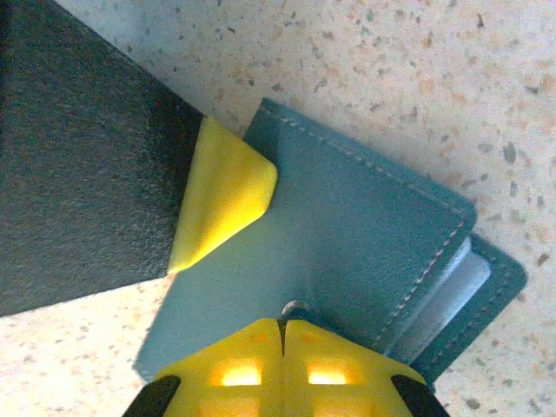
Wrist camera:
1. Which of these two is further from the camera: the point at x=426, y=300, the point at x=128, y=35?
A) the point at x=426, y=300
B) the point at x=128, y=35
B
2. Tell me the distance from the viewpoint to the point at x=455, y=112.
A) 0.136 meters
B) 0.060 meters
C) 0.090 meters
C
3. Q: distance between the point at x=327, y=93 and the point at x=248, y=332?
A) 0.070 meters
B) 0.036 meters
A
